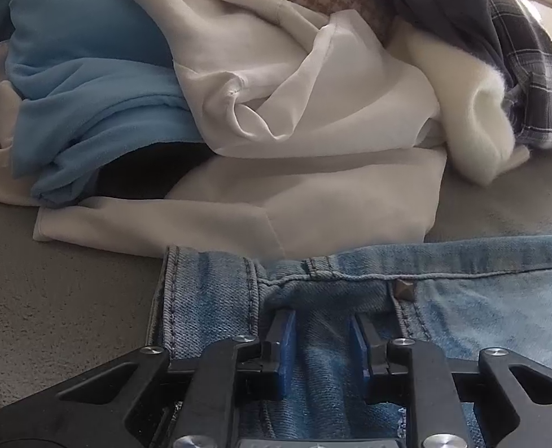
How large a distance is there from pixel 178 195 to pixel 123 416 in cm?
13.6

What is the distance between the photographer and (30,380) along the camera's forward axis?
0.126 m

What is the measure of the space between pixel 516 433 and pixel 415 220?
0.488ft

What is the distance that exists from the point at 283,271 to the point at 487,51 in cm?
20.5

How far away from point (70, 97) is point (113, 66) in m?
0.027

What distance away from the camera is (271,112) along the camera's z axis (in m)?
0.183

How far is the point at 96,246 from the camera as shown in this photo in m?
0.180

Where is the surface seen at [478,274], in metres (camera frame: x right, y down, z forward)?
(0.090, 0.023, 0.173)

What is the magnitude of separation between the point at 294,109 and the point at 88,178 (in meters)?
0.100

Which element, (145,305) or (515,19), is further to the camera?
(515,19)

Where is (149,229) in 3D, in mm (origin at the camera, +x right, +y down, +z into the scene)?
(-53, 2, 174)

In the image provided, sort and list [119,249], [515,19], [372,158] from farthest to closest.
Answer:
[515,19] > [372,158] > [119,249]

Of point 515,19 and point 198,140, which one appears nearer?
point 198,140

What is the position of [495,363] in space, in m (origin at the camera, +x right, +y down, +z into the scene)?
(0.048, 0.031, 0.082)

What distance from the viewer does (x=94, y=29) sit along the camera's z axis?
196mm

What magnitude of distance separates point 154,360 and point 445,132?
0.692ft

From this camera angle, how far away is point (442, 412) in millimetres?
67

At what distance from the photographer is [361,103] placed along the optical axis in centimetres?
21.9

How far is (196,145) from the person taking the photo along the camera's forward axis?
0.200 metres

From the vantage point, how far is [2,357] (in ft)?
0.423

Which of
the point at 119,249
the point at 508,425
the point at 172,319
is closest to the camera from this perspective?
the point at 508,425

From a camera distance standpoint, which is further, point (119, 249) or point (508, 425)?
point (119, 249)

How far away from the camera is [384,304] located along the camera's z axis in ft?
0.520
